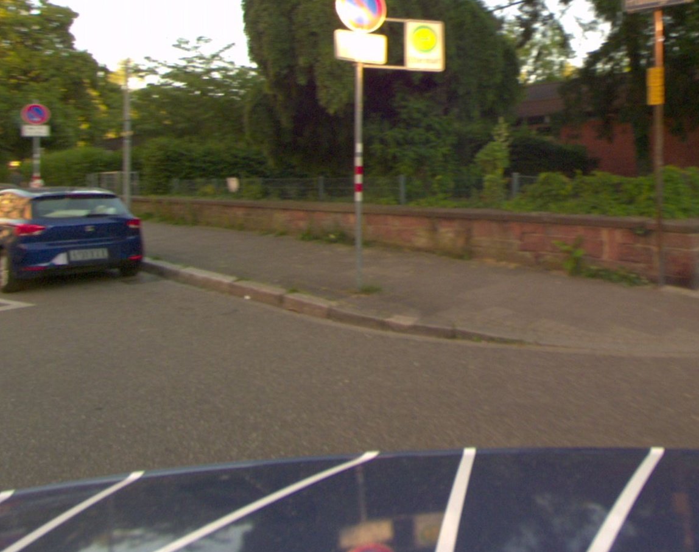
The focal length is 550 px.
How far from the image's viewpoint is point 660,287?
225 inches

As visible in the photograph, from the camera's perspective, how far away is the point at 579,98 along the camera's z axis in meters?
12.8

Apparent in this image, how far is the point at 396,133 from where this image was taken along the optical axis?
1148 cm

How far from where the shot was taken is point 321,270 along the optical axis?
897 centimetres

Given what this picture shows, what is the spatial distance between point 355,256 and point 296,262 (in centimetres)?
97

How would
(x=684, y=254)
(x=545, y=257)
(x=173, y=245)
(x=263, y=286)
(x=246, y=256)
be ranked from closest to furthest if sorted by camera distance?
(x=684, y=254), (x=545, y=257), (x=263, y=286), (x=246, y=256), (x=173, y=245)

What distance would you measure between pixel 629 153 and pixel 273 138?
44.6 ft

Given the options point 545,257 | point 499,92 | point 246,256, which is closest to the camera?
point 545,257

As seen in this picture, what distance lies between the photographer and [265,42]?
890 centimetres

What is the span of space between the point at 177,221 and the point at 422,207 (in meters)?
8.89

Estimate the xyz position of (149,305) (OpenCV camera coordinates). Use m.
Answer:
(-2.55, 0.31, 8.41)

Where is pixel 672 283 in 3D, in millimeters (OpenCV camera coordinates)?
(3568, 149, 5644)

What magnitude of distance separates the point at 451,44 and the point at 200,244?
6.73m

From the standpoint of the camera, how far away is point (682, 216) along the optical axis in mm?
6064

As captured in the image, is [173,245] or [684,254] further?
[173,245]

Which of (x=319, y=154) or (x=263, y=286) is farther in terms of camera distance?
(x=319, y=154)

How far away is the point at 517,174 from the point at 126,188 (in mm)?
13832

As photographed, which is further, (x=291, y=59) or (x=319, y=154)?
(x=319, y=154)

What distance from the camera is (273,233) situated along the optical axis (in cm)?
1251

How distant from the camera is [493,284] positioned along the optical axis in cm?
714

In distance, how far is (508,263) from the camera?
24.7ft

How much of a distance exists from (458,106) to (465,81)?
4.84 feet

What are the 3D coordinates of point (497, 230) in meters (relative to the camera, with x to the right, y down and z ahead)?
(2.10, -0.60, 7.59)
